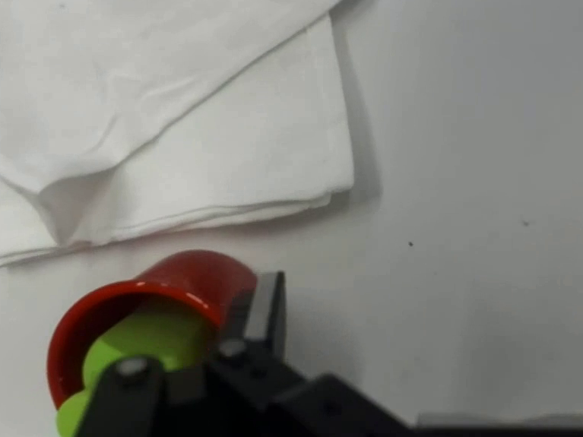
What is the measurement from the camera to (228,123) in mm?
288

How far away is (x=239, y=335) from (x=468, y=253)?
0.19 metres

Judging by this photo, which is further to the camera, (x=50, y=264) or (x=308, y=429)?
(x=50, y=264)

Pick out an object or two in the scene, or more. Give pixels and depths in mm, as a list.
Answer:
- white bench [488,188]: 279 mm

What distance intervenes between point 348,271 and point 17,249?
0.585ft

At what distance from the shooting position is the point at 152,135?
29.5 centimetres

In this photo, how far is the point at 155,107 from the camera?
0.29m

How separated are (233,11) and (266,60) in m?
0.03

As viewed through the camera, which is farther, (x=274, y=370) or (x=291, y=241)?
(x=291, y=241)

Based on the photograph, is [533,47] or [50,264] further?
[50,264]

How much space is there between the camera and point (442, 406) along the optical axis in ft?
0.99

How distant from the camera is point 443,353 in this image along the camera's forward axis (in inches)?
11.69

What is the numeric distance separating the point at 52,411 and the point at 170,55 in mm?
224

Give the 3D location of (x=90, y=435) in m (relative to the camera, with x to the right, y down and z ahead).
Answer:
(-0.033, 0.035, 0.092)

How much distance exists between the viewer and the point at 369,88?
11.10 inches

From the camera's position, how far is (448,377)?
0.30 m

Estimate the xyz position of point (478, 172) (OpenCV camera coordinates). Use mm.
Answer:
(95, -23, 279)

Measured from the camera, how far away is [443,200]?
11.18 inches
